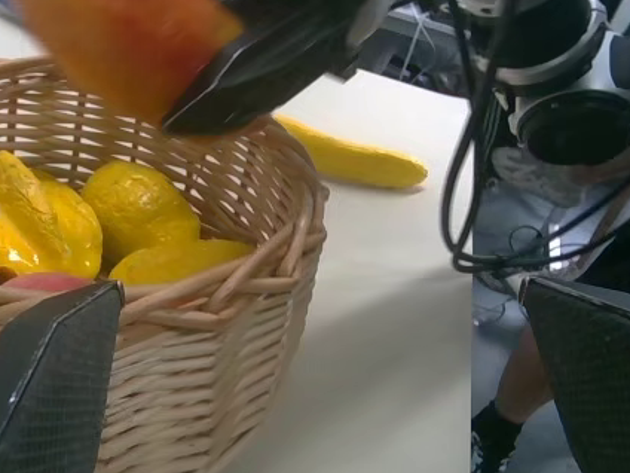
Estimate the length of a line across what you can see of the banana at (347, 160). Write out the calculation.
Actual size ≈ 3.4 cm
Endpoints: (340, 183), (353, 141)
Apparent size = sqrt((353 - 340)^2 + (183 - 141)^2) = 44 px
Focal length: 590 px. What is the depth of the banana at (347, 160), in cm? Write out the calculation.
Distance from the camera = focal length * actual size / apparent size = 590 * 3.4 / 44 = 45.6 cm
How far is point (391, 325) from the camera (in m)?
0.337
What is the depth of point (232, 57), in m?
0.174
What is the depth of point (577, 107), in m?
0.335
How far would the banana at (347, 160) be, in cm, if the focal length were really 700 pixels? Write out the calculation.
Distance from the camera = focal length * actual size / apparent size = 700 * 3.4 / 44 = 54.1 cm
